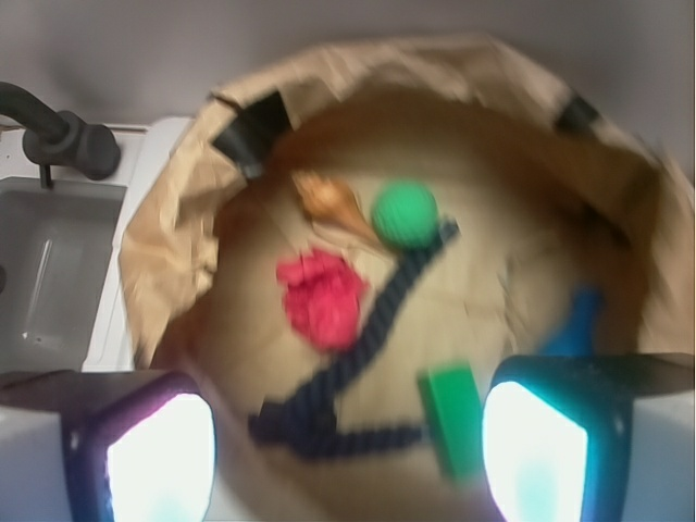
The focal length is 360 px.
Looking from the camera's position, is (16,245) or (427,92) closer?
(427,92)

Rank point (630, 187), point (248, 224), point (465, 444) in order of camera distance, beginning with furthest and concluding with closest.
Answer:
point (248, 224)
point (465, 444)
point (630, 187)

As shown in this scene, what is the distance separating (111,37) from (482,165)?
25.4cm

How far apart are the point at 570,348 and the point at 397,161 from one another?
0.158 metres

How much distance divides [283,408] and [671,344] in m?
0.191

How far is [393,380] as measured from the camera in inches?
8.82

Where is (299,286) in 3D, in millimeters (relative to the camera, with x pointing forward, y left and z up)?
(204, 18, -11)

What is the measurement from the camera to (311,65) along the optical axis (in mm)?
168

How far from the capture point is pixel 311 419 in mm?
210

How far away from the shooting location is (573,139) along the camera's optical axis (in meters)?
0.147

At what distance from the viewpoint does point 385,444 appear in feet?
0.697

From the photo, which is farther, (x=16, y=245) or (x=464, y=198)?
(x=16, y=245)

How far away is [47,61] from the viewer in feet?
0.773

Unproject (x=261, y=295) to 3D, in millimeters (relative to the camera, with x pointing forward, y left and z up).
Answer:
(243, 47, -20)

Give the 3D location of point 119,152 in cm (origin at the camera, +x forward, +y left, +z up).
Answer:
(29.2, 17.8, 9.5)

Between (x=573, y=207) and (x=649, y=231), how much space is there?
9.5 centimetres

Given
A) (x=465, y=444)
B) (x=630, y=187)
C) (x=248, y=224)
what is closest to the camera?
(x=630, y=187)

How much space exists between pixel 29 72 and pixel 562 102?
0.353 meters

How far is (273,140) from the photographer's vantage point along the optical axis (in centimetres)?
16.9

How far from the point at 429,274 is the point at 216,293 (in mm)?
143

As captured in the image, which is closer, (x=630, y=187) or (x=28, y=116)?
(x=630, y=187)

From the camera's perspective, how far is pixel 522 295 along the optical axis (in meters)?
0.228

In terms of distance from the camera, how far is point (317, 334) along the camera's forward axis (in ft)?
0.634
